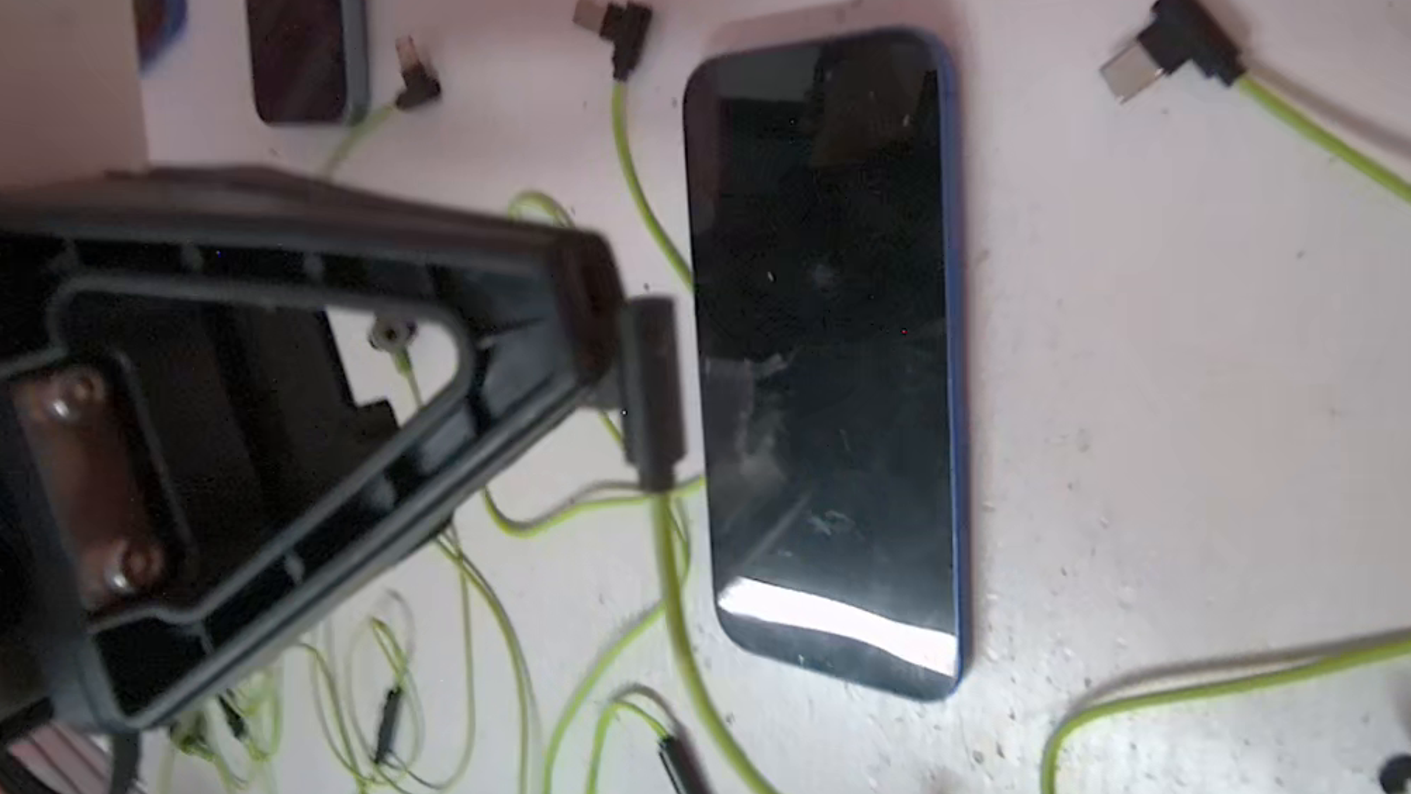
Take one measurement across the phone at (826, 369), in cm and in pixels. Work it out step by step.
Physical size ≈ 14.9 cm
Opposite edges: (817, 43), (835, 676)
Apparent size = √((835 − 817)² + (676 − 43)²) = 633 px
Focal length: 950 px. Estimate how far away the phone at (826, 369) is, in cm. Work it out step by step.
Distance from the camera = focal length × physical size / apparent size = 950 × 14.9 / 633 = 22.4 cm
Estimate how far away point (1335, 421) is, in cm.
17.7
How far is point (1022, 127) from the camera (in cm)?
20.7
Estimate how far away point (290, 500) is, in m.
0.132
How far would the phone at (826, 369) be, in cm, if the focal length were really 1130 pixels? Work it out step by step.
Distance from the camera = focal length × physical size / apparent size = 1130 × 14.9 / 633 = 26.6 cm
